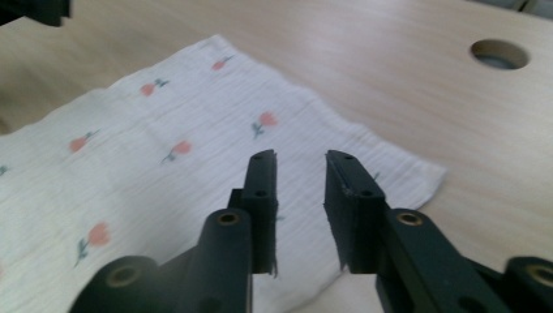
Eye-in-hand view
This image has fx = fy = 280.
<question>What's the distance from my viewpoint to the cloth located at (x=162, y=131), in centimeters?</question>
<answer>Roughly 25.0 cm from the viewpoint.</answer>
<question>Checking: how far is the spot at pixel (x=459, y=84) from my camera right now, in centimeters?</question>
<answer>Maybe 25.3 cm.</answer>
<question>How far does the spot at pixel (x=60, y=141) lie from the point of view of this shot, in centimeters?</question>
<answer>25.3 cm.</answer>
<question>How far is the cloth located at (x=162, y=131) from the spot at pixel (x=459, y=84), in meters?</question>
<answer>Approximately 0.268 m.</answer>
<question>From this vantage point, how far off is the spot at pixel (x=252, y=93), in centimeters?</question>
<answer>About 26.9 cm.</answer>
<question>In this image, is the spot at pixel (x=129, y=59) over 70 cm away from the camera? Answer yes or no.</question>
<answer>no</answer>
